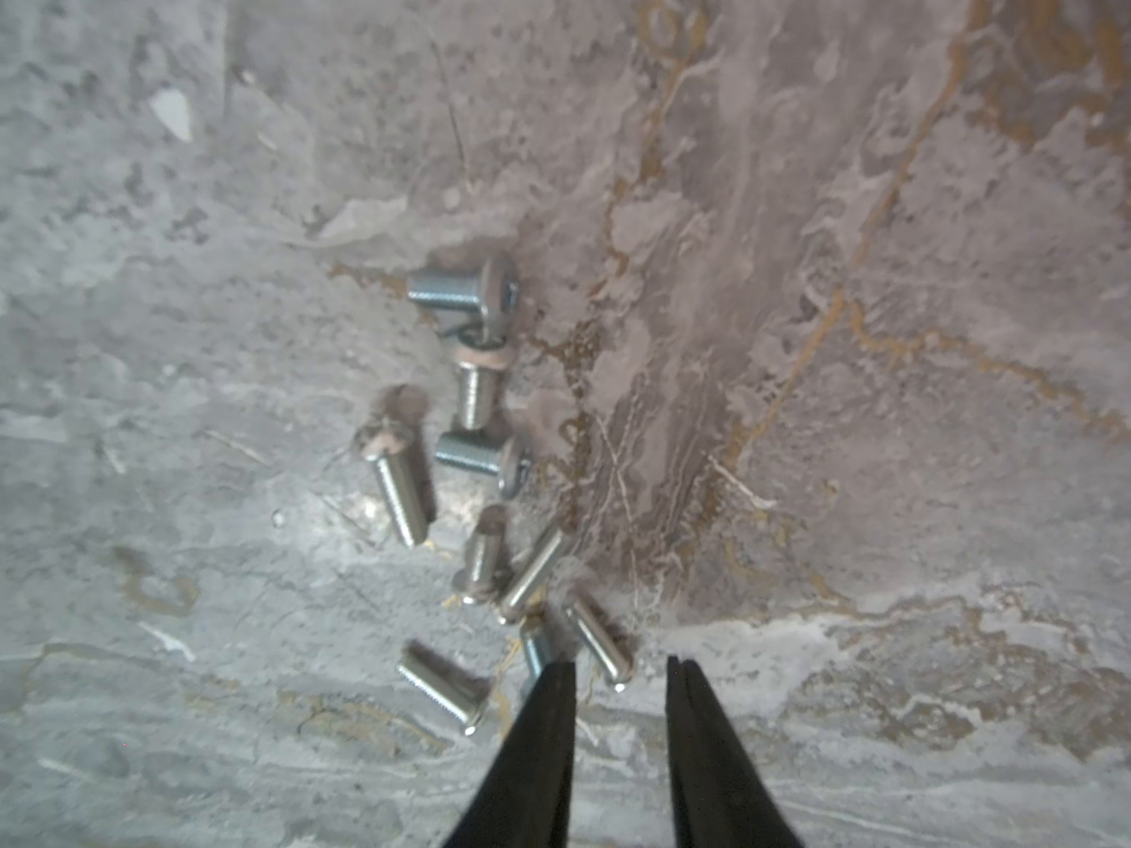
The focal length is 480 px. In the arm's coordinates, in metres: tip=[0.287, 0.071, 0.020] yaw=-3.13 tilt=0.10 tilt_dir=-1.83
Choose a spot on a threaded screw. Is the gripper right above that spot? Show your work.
Threaded screw: at (463, 450)
Spot straight below the gripper: (627, 630)
Offset right in the image ≈ -0.030 m
Offset up in the image ≈ 0.043 m
Image right, in the arm's axes = (cos(yaw), sin(yaw)) = (cos(-3.13), sin(-3.13)) = (-1.000, -0.012)
Image up, in the arm's axes = (-sin(yaw), cos(yaw)) = (0.012, -1.000)
Move = offset right × image right + offset up × image up = -0.030 × (-1.000, -0.012) + 0.043 × (0.012, -1.000) = (0.031, -0.043) m
Goal = tip + move = (0.287, 0.071) + (0.031, -0.043) = (0.318, 0.028) m
Distance to move = √(0.031² + (-0.043)²) = 0.053 m
Lined up (within 0.02 m)? 0.053 ≥ 0.02, so no
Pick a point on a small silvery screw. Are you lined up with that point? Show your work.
Small silvery screw: at (617, 666)
Spot straight below the gripper: (627, 630)
Offset right in the image ≈ -0.002 m
Offset up in the image ≈ -0.010 m
Image right, in the arm's axes = (cos(yaw), sin(yaw)) = (cos(-3.13), sin(-3.13)) = (-1.000, -0.012)
Image up, in the arm's axes = (-sin(yaw), cos(yaw)) = (0.012, -1.000)
Move = offset right × image right + offset up × image up = -0.002 × (-1.000, -0.012) + (-0.010) × (0.012, -1.000) = (0.002, 0.010) m
Goal = tip + move = (0.287, 0.071) + (0.002, 0.010) = (0.289, 0.081) m
Distance to move = √(0.002² + 0.010²) = 0.010 m
Lined up (within 0.02 m)? 0.010 < 0.02, so yes
